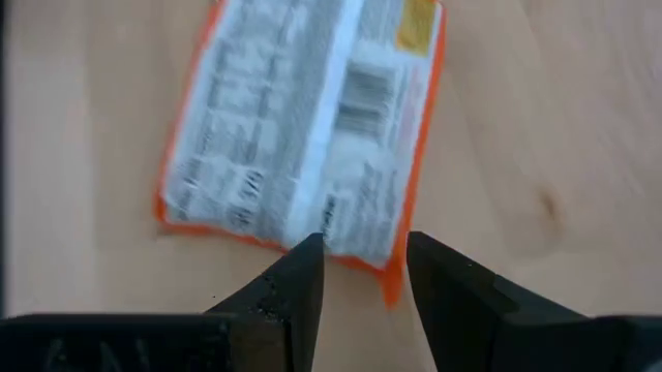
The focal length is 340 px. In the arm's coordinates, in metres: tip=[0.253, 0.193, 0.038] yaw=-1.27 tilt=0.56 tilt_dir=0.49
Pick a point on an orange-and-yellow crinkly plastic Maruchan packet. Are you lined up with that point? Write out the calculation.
Orange-and-yellow crinkly plastic Maruchan packet: pixel (291, 164)
Where the gripper would land: (366, 246)
Offset right in the image: about -0.030 m
Offset up in the image: about 0.034 m
Image right, in the arm's axes = (cos(yaw), sin(yaw)) = (cos(-1.27), sin(-1.27)) = (0.296, -0.955)
Image up, in the arm's axes = (-sin(yaw), cos(yaw)) = (0.955, 0.296)
Move = offset right * image right + offset up * image up = -0.030 * (0.296, -0.955) + 0.034 * (0.955, 0.296) = (0.024, 0.039) m
New position = tip + move = (0.253, 0.193) + (0.024, 0.039) = (0.277, 0.232) m
Length of the move = sqrt(0.024^2 + 0.039^2) = 0.046 m
Lined up (within 0.02 m)? 0.046 >= 0.02, so no
